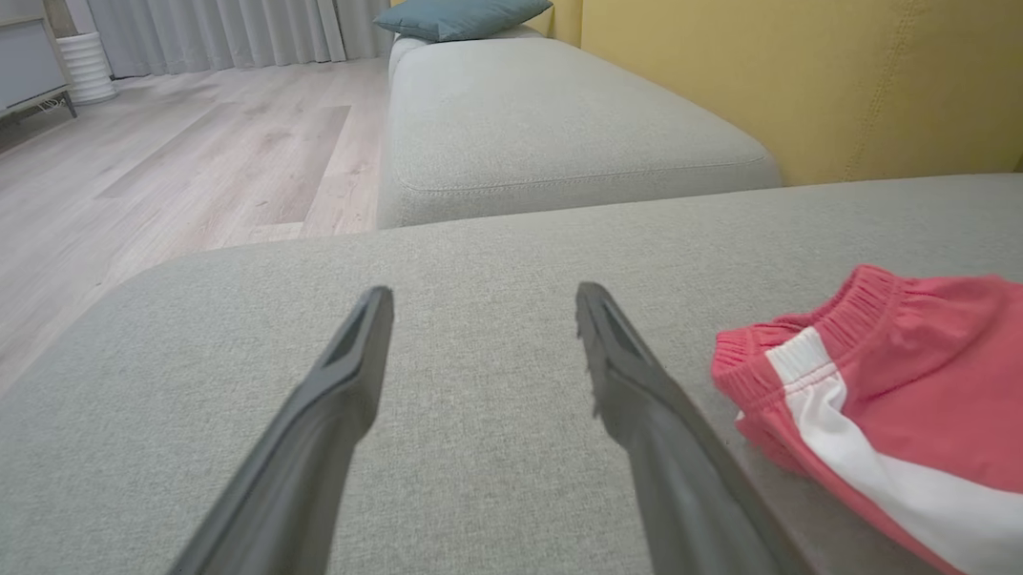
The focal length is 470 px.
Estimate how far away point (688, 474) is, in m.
0.06
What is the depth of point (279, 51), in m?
3.33
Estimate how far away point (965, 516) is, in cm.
13.2
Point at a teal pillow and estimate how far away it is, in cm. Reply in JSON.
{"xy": [462, 9], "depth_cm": 155.3}
